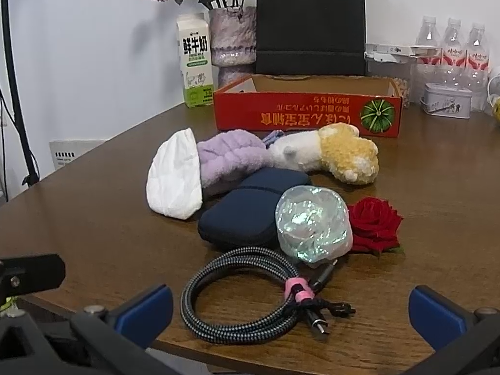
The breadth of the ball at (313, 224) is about 5.3 cm.
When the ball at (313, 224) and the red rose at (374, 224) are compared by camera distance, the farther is the red rose.
